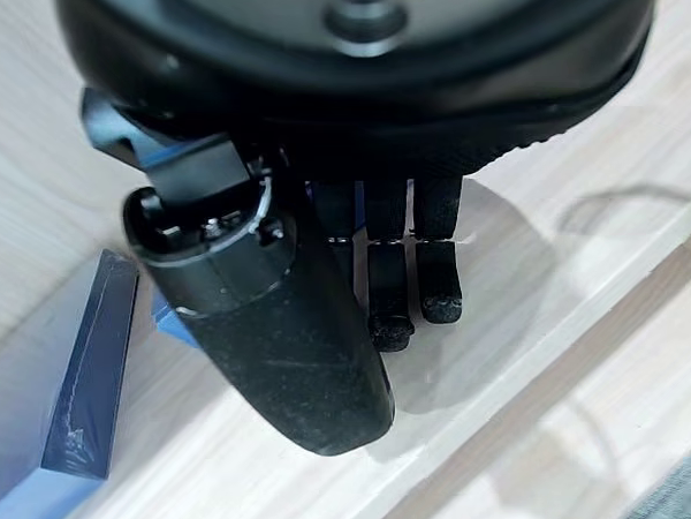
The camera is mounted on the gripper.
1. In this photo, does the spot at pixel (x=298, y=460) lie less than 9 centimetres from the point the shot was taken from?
No.
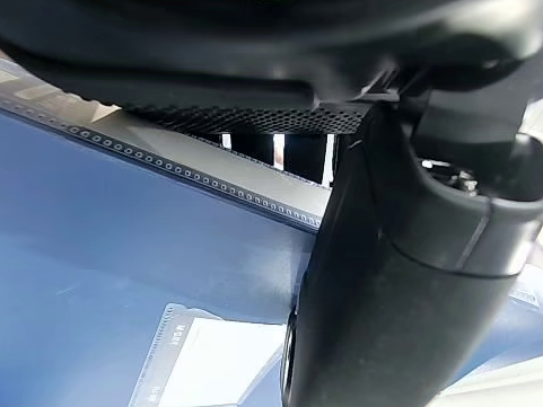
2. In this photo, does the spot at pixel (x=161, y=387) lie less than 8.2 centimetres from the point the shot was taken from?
No.
